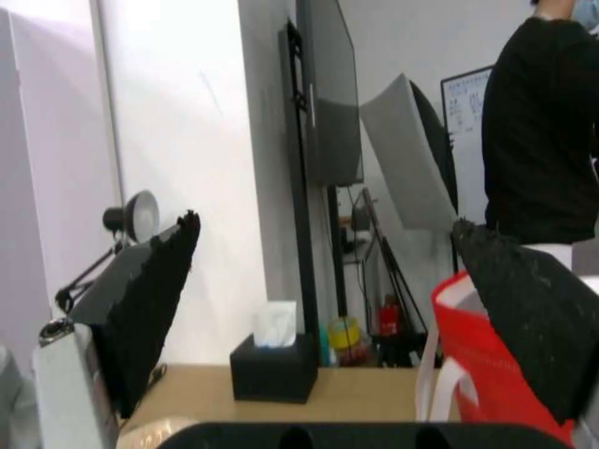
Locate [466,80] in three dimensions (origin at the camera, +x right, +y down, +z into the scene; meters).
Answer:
(1.314, -0.888, 2.391)

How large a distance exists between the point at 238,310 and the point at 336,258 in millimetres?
623

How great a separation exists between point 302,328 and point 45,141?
106.7 cm

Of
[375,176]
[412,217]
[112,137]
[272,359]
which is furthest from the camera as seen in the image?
[375,176]

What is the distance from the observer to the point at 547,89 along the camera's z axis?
91.2 cm

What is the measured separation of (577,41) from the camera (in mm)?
870

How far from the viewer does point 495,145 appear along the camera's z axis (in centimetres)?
105.6

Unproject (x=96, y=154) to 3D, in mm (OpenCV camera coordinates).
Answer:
(-701, -191, 1017)

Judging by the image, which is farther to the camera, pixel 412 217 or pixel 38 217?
pixel 412 217

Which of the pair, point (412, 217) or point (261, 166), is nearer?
point (261, 166)

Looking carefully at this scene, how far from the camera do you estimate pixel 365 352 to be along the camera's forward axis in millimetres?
1087

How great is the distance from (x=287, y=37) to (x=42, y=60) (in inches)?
35.09

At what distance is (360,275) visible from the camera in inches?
75.72

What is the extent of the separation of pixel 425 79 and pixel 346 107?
1844mm

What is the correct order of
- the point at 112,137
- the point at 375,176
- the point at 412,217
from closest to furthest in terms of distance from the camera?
the point at 112,137 → the point at 412,217 → the point at 375,176

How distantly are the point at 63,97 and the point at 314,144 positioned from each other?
91.2cm

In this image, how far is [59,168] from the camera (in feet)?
3.527

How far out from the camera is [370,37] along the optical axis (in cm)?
290.3

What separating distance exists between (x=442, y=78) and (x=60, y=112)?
273.9 centimetres

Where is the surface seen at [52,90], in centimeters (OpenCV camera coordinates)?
(-88.5, -36.9, 105.4)

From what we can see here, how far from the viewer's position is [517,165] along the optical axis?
1.008 meters

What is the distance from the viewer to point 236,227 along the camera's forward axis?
912 mm

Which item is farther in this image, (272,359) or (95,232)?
(95,232)
